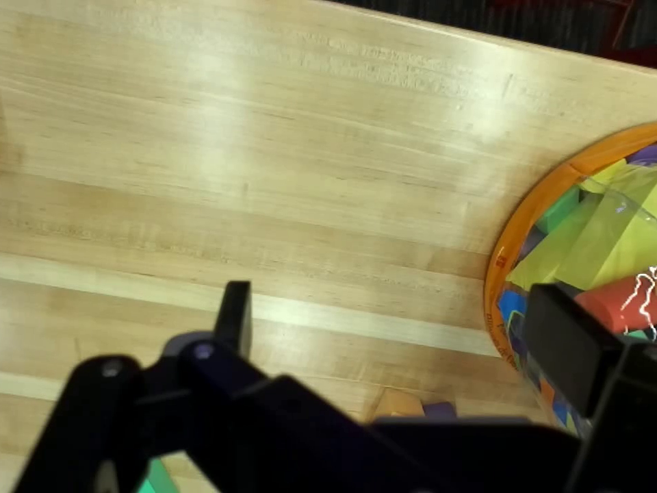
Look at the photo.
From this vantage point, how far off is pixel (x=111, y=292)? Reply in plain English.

Looks like 18.4 inches.

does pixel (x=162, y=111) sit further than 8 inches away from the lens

yes

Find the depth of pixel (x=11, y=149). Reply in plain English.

That's 16.3 inches.

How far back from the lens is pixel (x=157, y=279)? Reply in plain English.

Roughly 18.4 inches.

